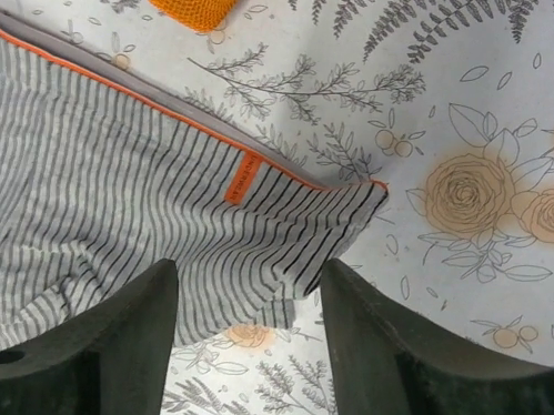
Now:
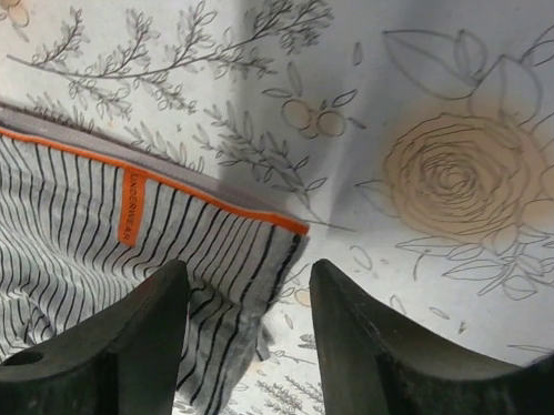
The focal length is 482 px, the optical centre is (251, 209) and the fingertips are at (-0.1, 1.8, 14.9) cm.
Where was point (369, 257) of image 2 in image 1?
[397, 244]
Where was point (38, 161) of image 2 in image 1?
[174, 133]
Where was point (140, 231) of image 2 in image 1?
[246, 195]
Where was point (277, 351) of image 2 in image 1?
[294, 327]
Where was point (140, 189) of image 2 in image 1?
[255, 167]
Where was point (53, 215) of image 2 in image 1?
[169, 174]
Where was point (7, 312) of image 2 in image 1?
[44, 264]
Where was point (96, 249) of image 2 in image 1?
[203, 202]
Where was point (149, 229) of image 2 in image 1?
[254, 194]
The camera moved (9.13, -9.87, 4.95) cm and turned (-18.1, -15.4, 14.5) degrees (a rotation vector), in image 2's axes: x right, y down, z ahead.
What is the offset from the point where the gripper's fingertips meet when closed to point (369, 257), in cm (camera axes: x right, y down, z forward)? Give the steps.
Match in image 1: (397, 244)
Lens distortion: small
Without the rotation = (397, 244) rotated by (18.1, 15.4, -14.5) degrees = (549, 20)
Disparity in y = 20 - 257 = -237 px
Pixels from centre = 20 - 209 = -189 px
Depth = (focal length * move down - pixels from centre * move ahead) / disparity = (482 * (-9.87) - (-189) * 4.95) / (-237) = (-4757.34 - (-935.55)) / (-237) = -3821.79 / (-237) = 16.1 cm
Right of the camera = (x - centre x) * depth / focal length = (369 - 251) * 16.1 / 482 = 3.9 cm
Down from the camera = (y - centre y) * depth / focal length = (257 - 209) * 16.1 / 482 = 1.6 cm
From the fingertips = (right, down, depth) - fingertips = (3.9, 1.6, 16.1) - (-0.1, 1.8, 14.9) = (4.0, -0.2, 1.2) cm
Between the fingers? maybe
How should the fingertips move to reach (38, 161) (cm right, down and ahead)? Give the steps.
Match in image 1: (174, 133)
Lens distortion: small
Without the rotation = (174, 133) rotated by (18.1, 15.4, -14.5) degrees = (264, -26)
Disparity in x = 264 - 38 = 226 px
Pixels from centre = 264 - 251 = 13 px
Depth = (focal length * move right - pixels from centre * move ahead) / disparity = (482 * 9.13 - 13 * 4.95) / 226 = (4400.66 - 64.35) / 226 = 4336.31 / 226 = 19.2 cm
Right of the camera = (x - centre x) * depth / focal length = (38 - 251) * 19.2 / 482 = -8.5 cm
Down from the camera = (y - centre y) * depth / focal length = (161 - 209) * 19.2 / 482 = -1.9 cm
From the fingertips = (right, down, depth) - fingertips = (-8.5, -1.9, 19.2) - (-0.1, 1.8, 14.9) = (-8.4, -3.7, 4.3) cm
Between the fingers? no
